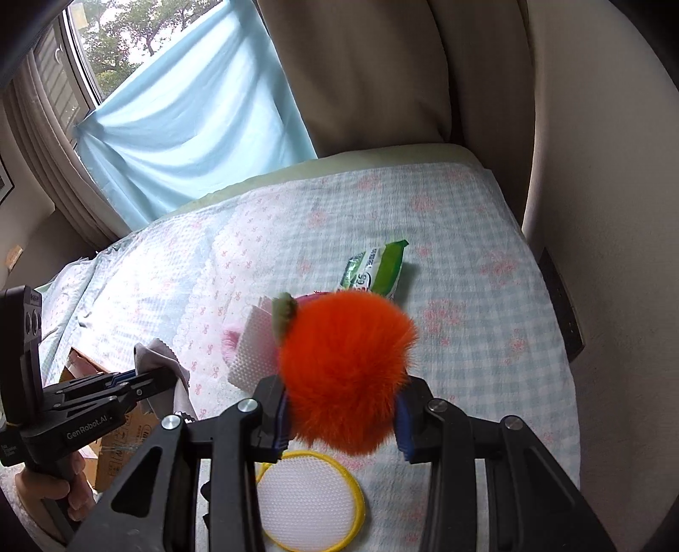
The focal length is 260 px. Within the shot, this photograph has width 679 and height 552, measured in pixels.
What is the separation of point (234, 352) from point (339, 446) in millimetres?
215

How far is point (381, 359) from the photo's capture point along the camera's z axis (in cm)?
8.9

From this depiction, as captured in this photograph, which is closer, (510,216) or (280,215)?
(510,216)

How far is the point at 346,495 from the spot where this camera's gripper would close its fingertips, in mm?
138

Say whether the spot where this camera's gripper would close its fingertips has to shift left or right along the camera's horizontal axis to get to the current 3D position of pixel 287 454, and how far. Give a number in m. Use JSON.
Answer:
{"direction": "left", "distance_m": 0.051}

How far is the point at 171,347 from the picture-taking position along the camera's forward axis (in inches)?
14.31

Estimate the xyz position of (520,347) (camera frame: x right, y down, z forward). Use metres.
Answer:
(0.177, 0.056, 0.207)

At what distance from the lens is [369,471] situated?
0.624ft

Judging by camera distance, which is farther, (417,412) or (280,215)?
(280,215)

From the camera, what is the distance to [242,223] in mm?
507

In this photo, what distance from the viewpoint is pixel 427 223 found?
0.35 meters

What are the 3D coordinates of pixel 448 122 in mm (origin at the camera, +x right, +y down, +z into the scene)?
(250, -390, 471)

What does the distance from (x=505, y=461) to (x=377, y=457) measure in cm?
18.0

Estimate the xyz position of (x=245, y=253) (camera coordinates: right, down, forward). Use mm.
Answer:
(-169, -67, 439)

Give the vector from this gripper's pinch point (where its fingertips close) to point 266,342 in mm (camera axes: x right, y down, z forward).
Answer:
(-75, 16, 121)

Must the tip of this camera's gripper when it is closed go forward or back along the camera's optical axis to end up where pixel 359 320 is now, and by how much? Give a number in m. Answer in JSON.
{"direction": "back", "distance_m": 0.033}

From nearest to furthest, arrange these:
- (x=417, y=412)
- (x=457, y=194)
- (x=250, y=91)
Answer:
(x=417, y=412)
(x=457, y=194)
(x=250, y=91)

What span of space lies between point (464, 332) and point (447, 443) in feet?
0.69

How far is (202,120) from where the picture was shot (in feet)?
2.33

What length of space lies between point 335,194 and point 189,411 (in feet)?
1.38

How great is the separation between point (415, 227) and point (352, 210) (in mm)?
117

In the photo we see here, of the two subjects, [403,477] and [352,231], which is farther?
[352,231]

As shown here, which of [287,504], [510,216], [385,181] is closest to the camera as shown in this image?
[287,504]

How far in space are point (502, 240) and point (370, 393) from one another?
0.30 metres

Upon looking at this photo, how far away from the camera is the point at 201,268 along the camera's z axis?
18.19 inches

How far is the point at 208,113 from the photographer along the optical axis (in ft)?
2.26

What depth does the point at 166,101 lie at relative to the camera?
623mm
